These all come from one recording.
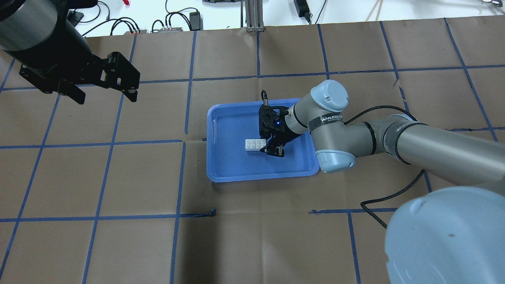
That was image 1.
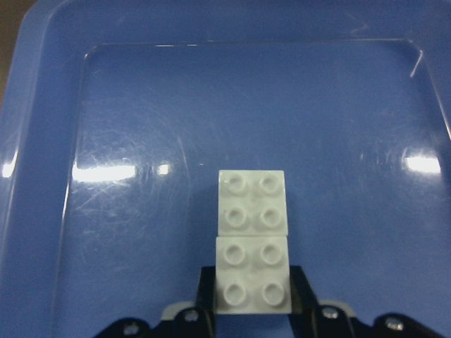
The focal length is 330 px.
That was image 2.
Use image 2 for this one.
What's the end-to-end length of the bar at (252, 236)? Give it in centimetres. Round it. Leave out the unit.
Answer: 6
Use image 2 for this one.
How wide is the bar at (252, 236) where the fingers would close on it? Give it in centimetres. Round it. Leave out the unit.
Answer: 3
